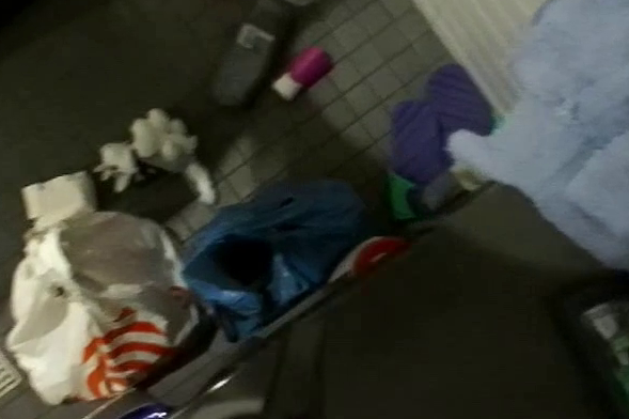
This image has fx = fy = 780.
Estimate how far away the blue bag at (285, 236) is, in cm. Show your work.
Real size ~ 29.9 cm
Edges: (199, 297), (352, 190)
Size in the image = sqrt((352 - 199)**2 + (297 - 190)**2) = 187 px
Distance = focal length * real size / size in the image = 780 * 29.9 / 187 = 124.7 cm
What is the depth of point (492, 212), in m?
0.464
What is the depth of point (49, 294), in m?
1.153
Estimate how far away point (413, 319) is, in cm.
46.5
